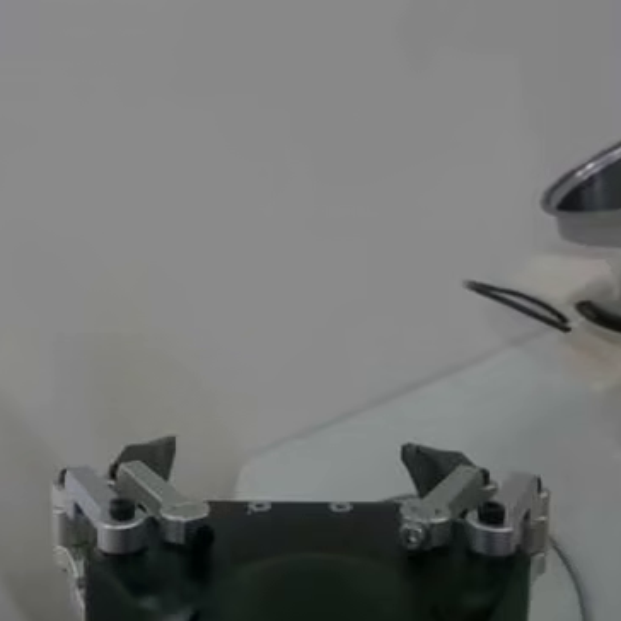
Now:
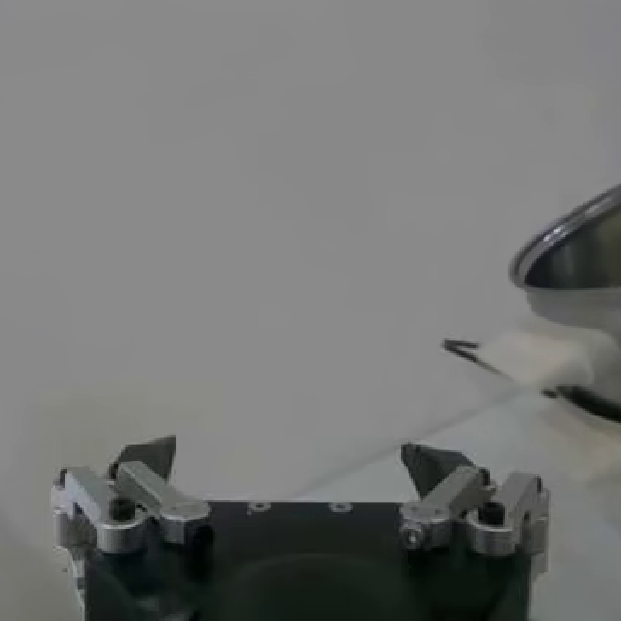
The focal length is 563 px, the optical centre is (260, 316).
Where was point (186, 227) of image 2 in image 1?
[220, 166]
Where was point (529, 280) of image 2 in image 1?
[560, 207]
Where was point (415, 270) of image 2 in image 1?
[441, 213]
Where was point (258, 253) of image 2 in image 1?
[289, 193]
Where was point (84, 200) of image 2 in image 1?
[121, 137]
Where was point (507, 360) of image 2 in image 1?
[536, 280]
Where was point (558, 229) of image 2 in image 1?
[590, 165]
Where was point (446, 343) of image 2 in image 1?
[469, 284]
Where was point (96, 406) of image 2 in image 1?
[129, 339]
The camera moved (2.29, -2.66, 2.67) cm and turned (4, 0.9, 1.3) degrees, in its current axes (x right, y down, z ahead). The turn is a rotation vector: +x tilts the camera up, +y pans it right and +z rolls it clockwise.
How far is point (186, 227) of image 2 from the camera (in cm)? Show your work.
In image 1: (220, 166)
Lens distortion: small
With the camera's turn undone = (220, 166) rotated by (-4, -0.9, -1.3) degrees = (209, 208)
Shift in x = 209 - 186 = 23 px
Pixels from centre = 209 - 260 = -51 px
Depth = (focal length * move right - pixels from centre * move ahead) / shift = (563 * 2.29 - (-51) * 2.67) / 23 = (1289.27 - (-136.17)) / 23 = 1425.44 / 23 = 62.0 cm
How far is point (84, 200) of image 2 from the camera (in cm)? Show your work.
In image 1: (121, 137)
Lens distortion: small
With the camera's turn undone = (121, 137) rotated by (-4, -0.9, -1.3) degrees = (111, 182)
Shift in x = 111 - 84 = 27 px
Pixels from centre = 111 - 260 = -149 px
Depth = (focal length * move right - pixels from centre * move ahead) / shift = (563 * 2.29 - (-149) * 2.67) / 27 = (1289.27 - (-397.83)) / 27 = 1687.1 / 27 = 62.5 cm
